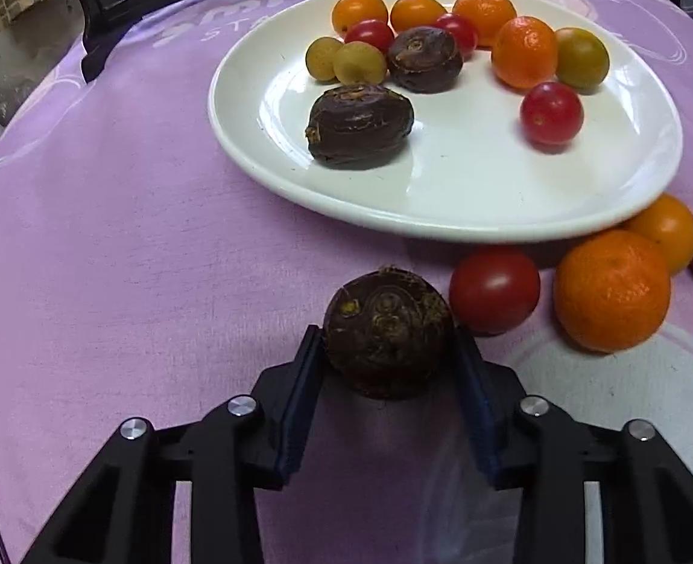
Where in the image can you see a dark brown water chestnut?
[390, 334]

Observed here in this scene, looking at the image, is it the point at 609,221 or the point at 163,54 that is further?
the point at 163,54

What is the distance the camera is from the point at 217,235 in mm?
158

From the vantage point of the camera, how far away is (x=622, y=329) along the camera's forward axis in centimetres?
9.2

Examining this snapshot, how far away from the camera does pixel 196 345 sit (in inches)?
5.36

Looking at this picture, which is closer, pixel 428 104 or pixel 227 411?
pixel 227 411

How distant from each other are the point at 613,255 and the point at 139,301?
186 millimetres

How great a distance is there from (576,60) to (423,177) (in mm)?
125

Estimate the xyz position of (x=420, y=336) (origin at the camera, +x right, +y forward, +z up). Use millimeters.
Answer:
(22, 107, -16)

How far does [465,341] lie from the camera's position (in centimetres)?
10.8

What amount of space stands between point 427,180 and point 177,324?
120 millimetres

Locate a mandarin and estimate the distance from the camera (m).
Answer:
(611, 290), 0.092 m

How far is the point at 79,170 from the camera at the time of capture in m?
0.198

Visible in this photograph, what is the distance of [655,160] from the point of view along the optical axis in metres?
0.117

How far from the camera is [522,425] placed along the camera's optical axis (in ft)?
0.238

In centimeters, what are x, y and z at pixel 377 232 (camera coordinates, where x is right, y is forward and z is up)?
(1.2, 14.8, 2.0)

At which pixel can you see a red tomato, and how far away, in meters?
[492,290], 0.108 meters

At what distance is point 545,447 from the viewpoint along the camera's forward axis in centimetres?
6.3

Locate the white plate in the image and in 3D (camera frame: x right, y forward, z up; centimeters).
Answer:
[451, 202], at (4.2, 14.2, 3.2)

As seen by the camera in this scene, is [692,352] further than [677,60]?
No

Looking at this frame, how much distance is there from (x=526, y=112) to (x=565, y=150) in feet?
0.102
